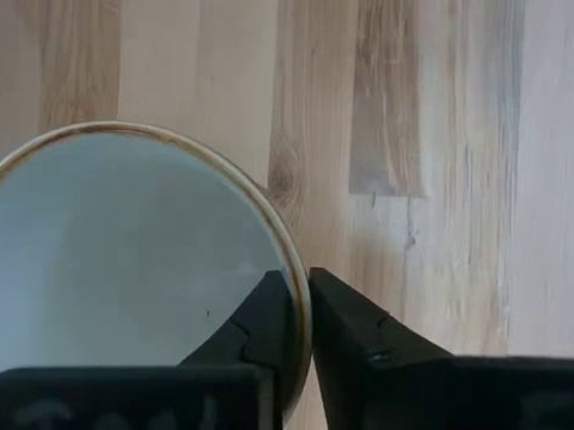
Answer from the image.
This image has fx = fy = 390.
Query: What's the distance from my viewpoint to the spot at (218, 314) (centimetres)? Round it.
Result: around 12 cm
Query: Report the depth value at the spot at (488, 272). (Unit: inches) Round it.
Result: around 8 in
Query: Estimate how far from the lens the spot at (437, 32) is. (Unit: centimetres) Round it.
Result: around 22 cm
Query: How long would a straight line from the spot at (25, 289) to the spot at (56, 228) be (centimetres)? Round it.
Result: around 2 cm
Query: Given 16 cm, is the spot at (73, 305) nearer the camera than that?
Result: yes
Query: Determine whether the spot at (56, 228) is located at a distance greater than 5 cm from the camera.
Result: yes
